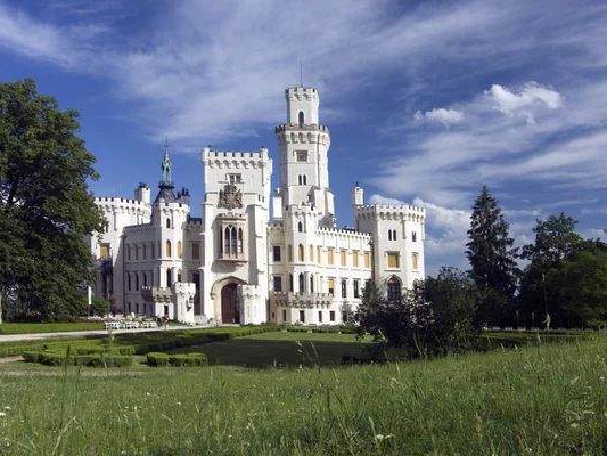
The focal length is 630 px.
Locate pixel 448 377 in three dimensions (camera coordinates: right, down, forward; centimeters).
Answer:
(171, 177, 738)

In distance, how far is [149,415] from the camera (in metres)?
7.11

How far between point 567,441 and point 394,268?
76.0m

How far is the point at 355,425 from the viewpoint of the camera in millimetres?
4929

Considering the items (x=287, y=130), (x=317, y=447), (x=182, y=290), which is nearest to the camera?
(x=317, y=447)

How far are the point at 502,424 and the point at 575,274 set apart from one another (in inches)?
1841

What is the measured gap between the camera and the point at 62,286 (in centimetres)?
4452

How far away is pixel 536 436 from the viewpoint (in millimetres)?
4254

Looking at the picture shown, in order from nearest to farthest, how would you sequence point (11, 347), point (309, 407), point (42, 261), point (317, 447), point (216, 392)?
point (317, 447)
point (309, 407)
point (216, 392)
point (11, 347)
point (42, 261)

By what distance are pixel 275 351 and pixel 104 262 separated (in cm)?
4813

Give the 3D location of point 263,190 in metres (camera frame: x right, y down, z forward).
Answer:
(-4.33, -4.02, 68.37)

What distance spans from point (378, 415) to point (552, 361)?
8.64 ft

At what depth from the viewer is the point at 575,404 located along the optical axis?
16.1 ft

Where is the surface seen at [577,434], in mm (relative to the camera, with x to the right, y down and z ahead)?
(1876, 1413, 4251)

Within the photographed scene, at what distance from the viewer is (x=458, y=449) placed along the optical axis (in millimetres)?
4200

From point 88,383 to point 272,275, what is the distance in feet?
188

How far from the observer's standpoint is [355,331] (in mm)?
27236

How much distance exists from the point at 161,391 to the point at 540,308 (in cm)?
4806

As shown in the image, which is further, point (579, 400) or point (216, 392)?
point (216, 392)

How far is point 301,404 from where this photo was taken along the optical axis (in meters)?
6.99

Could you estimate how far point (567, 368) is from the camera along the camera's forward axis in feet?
22.6

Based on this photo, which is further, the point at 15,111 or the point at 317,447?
the point at 15,111
